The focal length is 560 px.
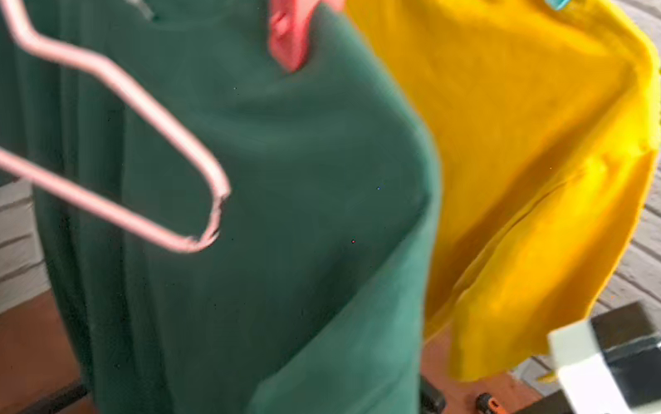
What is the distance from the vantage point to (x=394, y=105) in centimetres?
13.6

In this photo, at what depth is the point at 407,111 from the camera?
13.6cm

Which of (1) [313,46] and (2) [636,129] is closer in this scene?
(1) [313,46]

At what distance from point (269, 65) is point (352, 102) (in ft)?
0.112

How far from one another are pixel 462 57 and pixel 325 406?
1.035ft

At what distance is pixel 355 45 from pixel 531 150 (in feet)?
0.926

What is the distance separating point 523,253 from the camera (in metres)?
0.392

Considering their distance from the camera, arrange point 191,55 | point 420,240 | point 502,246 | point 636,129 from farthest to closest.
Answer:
point 502,246
point 636,129
point 191,55
point 420,240

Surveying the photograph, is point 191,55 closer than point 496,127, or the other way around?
point 191,55

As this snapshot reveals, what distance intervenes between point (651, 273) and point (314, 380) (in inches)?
26.38

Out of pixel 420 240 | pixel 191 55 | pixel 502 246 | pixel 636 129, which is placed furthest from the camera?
pixel 502 246

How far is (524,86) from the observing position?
15.04 inches

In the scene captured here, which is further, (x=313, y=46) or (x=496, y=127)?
(x=496, y=127)

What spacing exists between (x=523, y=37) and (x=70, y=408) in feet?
1.829

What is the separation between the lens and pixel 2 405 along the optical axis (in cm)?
59.1

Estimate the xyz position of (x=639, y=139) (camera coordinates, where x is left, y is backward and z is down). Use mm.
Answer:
(-186, -334, -39)

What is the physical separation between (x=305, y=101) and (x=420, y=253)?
0.051 metres

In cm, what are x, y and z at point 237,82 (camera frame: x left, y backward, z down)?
(3.0, -17.5, -3.7)

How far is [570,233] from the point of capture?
1.234 ft

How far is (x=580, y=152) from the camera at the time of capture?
357 millimetres

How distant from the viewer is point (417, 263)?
14.0 cm

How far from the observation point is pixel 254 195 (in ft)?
0.597

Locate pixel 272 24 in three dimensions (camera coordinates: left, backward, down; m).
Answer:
(0.016, -0.156, -0.049)
